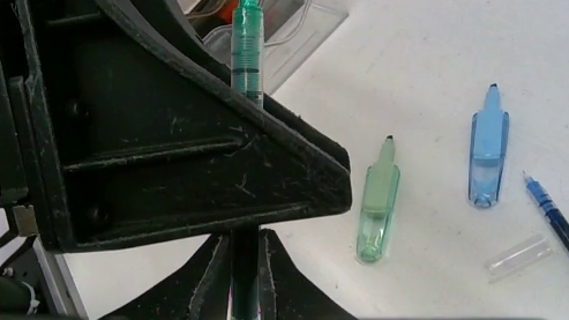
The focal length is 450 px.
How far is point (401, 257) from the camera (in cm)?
34.3
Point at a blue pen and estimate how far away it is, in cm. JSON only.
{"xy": [491, 123], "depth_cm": 35.3}
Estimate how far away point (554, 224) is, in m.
0.30
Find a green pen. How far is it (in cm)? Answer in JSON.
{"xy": [383, 175], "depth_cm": 37.3}
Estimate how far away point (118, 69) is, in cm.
12.6
